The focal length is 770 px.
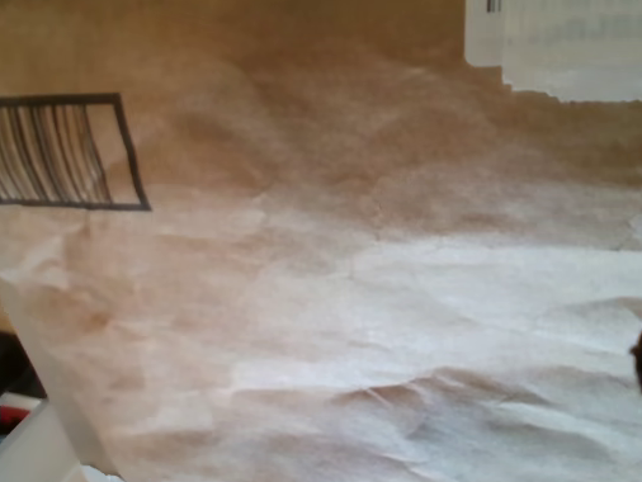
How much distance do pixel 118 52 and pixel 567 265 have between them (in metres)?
0.132

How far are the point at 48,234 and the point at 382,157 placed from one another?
126 millimetres

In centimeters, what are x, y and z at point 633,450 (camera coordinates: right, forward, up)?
(9.9, 25.2, -6.7)

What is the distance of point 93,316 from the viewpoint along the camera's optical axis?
0.946 feet

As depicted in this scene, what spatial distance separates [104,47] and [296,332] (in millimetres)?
108

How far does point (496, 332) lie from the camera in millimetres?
233

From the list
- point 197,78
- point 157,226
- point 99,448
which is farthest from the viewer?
point 99,448

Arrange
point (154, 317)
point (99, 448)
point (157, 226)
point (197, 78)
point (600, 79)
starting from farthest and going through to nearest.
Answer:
point (99, 448) > point (154, 317) > point (157, 226) > point (197, 78) > point (600, 79)

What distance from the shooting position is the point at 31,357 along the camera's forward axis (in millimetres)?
340

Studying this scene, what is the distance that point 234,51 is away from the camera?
0.648 ft

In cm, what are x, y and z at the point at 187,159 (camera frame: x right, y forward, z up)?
(-3.8, 21.6, 2.3)

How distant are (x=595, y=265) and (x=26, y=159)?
16.8 cm

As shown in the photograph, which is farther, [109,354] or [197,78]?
[109,354]

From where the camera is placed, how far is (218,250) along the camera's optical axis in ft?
0.770

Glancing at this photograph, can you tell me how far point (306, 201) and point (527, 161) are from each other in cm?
5.9

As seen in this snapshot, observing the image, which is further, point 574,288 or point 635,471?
point 635,471

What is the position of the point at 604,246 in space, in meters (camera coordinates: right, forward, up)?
(0.069, 0.194, -0.001)

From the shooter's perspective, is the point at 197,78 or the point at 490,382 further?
the point at 490,382

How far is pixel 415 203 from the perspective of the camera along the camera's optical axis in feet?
0.653

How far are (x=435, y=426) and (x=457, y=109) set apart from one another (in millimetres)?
131

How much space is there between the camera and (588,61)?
171 mm

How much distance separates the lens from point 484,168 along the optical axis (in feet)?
0.617

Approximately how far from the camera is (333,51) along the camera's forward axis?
18.9cm
